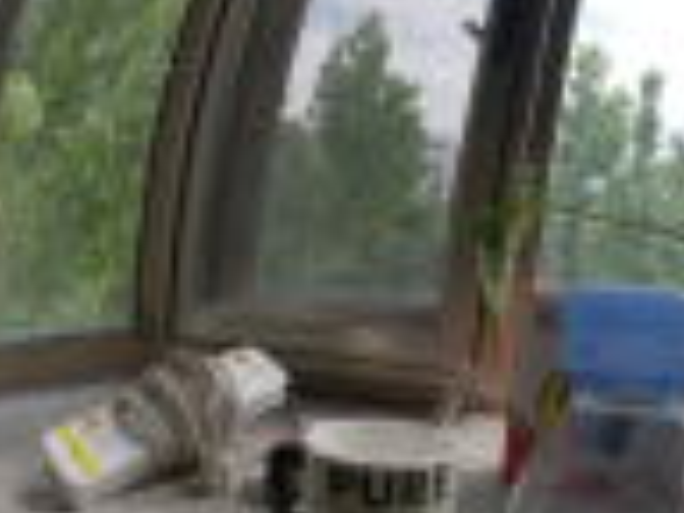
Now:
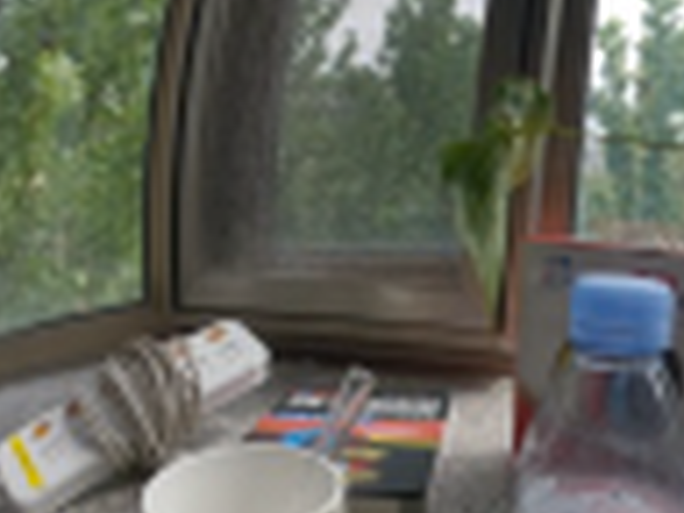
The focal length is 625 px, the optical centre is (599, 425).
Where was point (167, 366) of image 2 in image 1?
[208, 378]
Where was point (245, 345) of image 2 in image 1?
[268, 368]
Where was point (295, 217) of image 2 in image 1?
[287, 262]
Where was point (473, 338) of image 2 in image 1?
[449, 377]
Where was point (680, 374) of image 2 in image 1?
hidden
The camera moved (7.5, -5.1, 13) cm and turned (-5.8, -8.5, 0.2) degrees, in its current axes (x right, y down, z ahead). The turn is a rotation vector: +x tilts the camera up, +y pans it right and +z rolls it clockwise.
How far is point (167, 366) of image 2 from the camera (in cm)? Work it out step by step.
In image 1: (208, 378)
Lens distortion: too large to triangulate
Depth by eye ≈ 45.6 cm
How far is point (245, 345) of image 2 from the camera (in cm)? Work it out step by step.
In image 1: (268, 368)
Lens distortion: too large to triangulate
Depth by eye ≈ 55.7 cm
